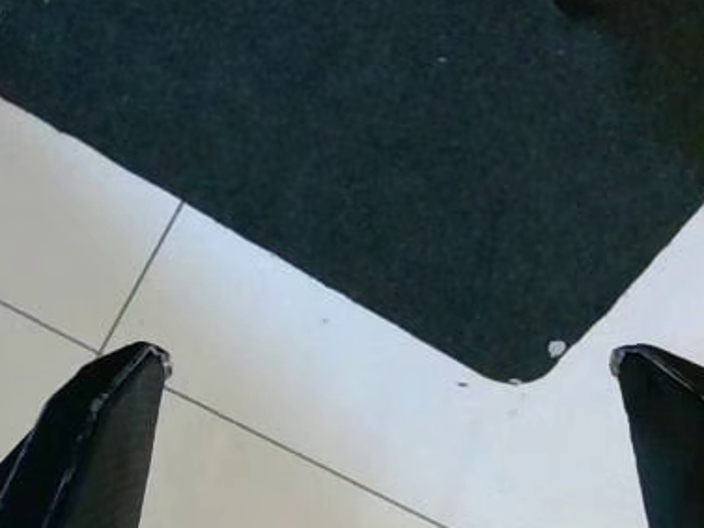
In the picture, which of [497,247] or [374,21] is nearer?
[374,21]

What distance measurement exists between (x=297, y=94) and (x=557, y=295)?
294 millimetres

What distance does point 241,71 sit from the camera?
0.590 m

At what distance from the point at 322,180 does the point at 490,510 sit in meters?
0.426

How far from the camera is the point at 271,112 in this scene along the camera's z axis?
0.605 m

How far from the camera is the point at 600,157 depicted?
0.614 meters

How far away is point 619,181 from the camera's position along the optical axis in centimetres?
62.4

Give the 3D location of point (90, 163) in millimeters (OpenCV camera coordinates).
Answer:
(-220, -86, 628)

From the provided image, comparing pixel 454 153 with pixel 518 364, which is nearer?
pixel 454 153

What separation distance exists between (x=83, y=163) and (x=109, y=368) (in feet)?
1.883

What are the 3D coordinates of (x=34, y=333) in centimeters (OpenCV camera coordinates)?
(-30.4, 6.6, 71.1)

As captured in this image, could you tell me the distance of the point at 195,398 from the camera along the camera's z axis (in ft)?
2.437

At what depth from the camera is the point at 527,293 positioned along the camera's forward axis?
679mm

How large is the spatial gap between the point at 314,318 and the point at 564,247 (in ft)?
0.767

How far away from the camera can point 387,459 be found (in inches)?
30.69

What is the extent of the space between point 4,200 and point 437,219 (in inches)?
14.87

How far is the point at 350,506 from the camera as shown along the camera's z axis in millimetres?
813

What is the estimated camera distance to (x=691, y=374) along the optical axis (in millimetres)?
94

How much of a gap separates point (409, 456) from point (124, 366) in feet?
2.331

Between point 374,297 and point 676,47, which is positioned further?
point 374,297

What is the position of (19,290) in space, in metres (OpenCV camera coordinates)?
(-0.309, 0.024, 0.689)
